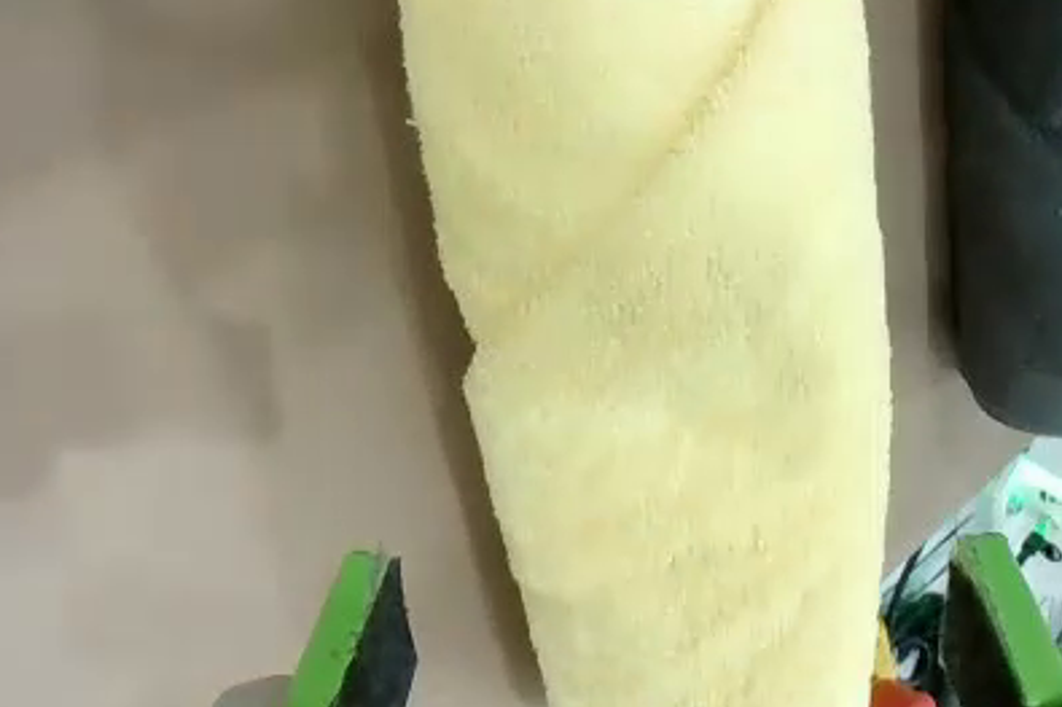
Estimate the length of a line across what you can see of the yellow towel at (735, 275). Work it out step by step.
Actual size ≈ 7.4 cm
Edge pixels: (463, 318), (883, 253)
Size in pixels = √((883 - 463)² + (318 - 253)²) = 425 px
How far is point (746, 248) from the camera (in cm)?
14.6
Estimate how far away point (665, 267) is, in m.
0.143
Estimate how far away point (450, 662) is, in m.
0.217
